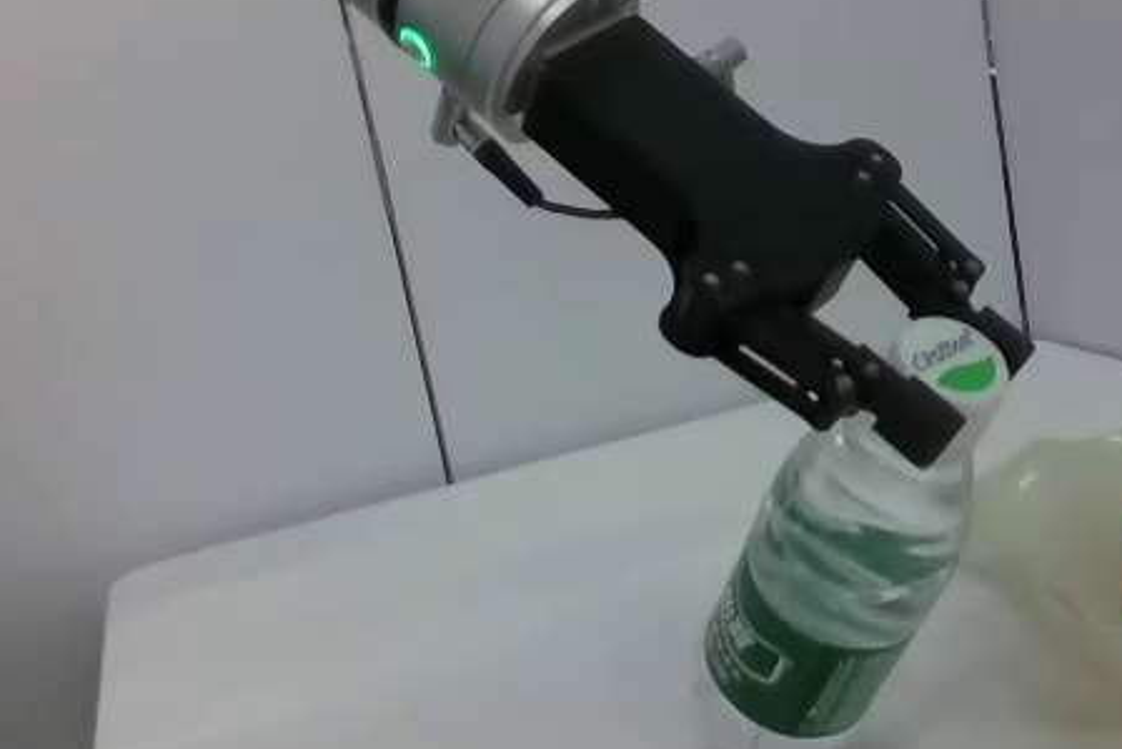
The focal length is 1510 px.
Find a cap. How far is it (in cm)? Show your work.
Pixel: (937, 351)
Edge pixels: (923, 319), (988, 426)
Size in the image = √((988 − 923)² + (426 − 319)²) = 125 px
Real size ≈ 3.4 cm
Depth = focal length × real size / size in the image = 1510 × 3.4 / 125 = 41.1 cm
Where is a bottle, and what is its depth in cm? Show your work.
Pixel: (855, 542)
Edge pixels: (763, 502), (940, 590)
Size in the image = √((940 − 763)² + (590 − 502)²) = 198 px
Real size ≈ 5.7 cm
Depth = focal length × real size / size in the image = 1510 × 5.7 / 198 = 43.5 cm
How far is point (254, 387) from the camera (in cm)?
88.4
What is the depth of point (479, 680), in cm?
62.1
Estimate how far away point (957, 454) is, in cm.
41.8
